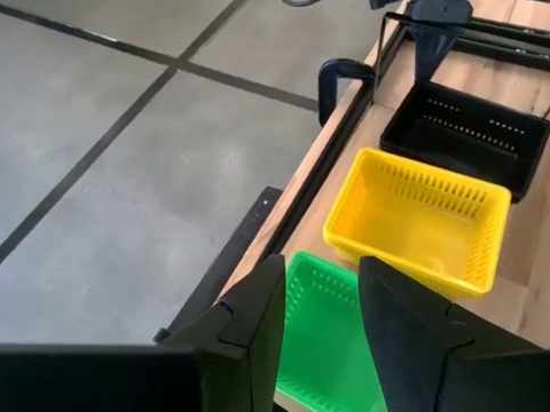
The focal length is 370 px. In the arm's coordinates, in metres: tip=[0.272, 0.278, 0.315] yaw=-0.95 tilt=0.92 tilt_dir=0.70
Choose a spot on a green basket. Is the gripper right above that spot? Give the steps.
Green basket: at (327, 378)
Spot straight below the gripper: (341, 391)
Error right in the image ≈ -0.013 m
Error up in the image ≈ 0.011 m
Image right, in the arm's axes = (cos(yaw), sin(yaw)) = (cos(-0.95), sin(-0.95)) = (0.582, -0.813)
Image up, in the arm's axes = (-sin(yaw), cos(yaw)) = (0.813, 0.582)
Move = error right × image right + error up × image up = -0.013 × (0.582, -0.813) + 0.011 × (0.813, 0.582) = (0.001, 0.017) m
New position = tip + move = (0.272, 0.278) + (0.001, 0.017) = (0.273, 0.295) m
Distance to move = √(0.001² + 0.017²) = 0.017 m
Lined up (within 0.02 m)? 0.017 < 0.02, so yes
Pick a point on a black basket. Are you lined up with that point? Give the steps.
Black basket: at (450, 131)
Spot straight below the gripper: (341, 391)
Error right in the image ≈ 0.165 m
Error up in the image ≈ 0.306 m
Image right, in the arm's axes = (cos(yaw), sin(yaw)) = (cos(-0.95), sin(-0.95)) = (0.582, -0.813)
Image up, in the arm's axes = (-sin(yaw), cos(yaw)) = (0.813, 0.582)
Move = error right × image right + error up × image up = 0.165 × (0.582, -0.813) + 0.306 × (0.813, 0.582) = (0.345, 0.044) m
New position = tip + move = (0.272, 0.278) + (0.345, 0.044) = (0.617, 0.322) m
Distance to move = √(0.345² + 0.044²) = 0.348 m
Lined up (within 0.02 m)? 0.348 ≥ 0.02, so no
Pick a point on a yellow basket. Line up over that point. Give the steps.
Yellow basket: at (418, 215)
Spot straight below the gripper: (341, 391)
Error right in the image ≈ 0.099 m
Error up in the image ≈ 0.179 m
Image right, in the arm's axes = (cos(yaw), sin(yaw)) = (cos(-0.95), sin(-0.95)) = (0.582, -0.813)
Image up, in the arm's axes = (-sin(yaw), cos(yaw)) = (0.813, 0.582)
Move = error right × image right + error up × image up = 0.099 × (0.582, -0.813) + 0.179 × (0.813, 0.582) = (0.203, 0.024) m
New position = tip + move = (0.272, 0.278) + (0.203, 0.024) = (0.475, 0.302) m
Distance to move = √(0.203² + 0.024²) = 0.204 m
Lined up to begin with (within 0.02 m)? 0.204 ≥ 0.02, so no
